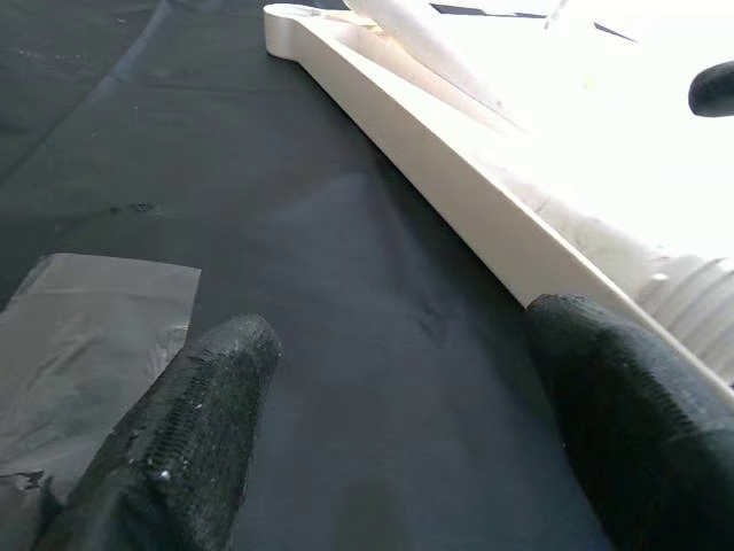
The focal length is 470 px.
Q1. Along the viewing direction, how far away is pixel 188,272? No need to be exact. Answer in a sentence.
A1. I'd estimate 7 inches.

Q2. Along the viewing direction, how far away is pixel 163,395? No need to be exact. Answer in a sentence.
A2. I'd estimate 3 inches.

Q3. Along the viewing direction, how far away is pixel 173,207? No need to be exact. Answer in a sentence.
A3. I'd estimate 8 inches.

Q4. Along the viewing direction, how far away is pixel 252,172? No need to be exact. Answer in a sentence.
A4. I'd estimate 9 inches.

